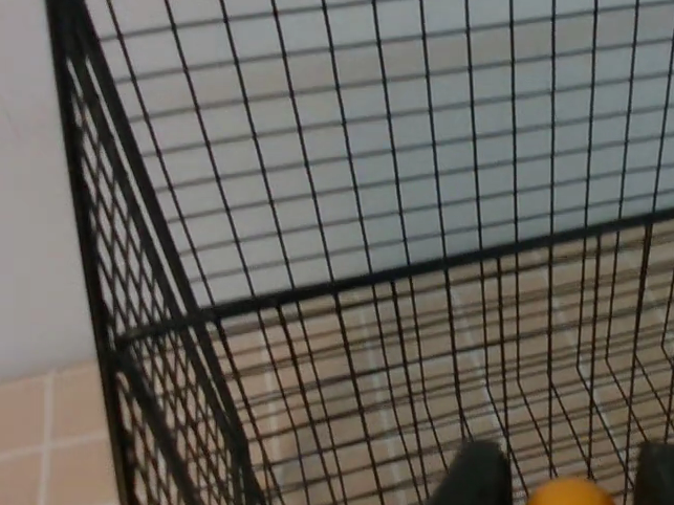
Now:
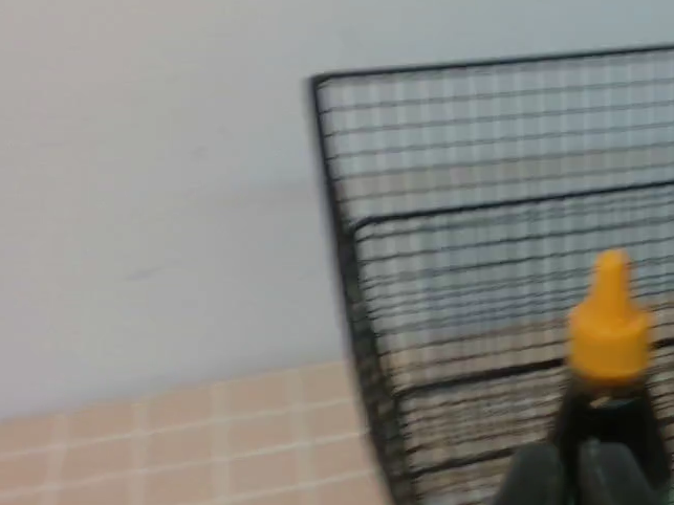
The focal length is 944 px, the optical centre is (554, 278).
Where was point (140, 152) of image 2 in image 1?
out of view
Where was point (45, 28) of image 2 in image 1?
out of view
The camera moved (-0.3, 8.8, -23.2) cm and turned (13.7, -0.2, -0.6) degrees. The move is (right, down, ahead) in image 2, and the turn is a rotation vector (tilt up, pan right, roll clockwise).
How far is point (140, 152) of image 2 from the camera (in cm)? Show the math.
Match in image 1: out of view, so can't triangulate
Estimated depth ≈ 56.7 cm
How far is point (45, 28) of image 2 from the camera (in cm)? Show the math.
Match in image 1: out of view, so can't triangulate
Estimated depth ≈ 51.8 cm
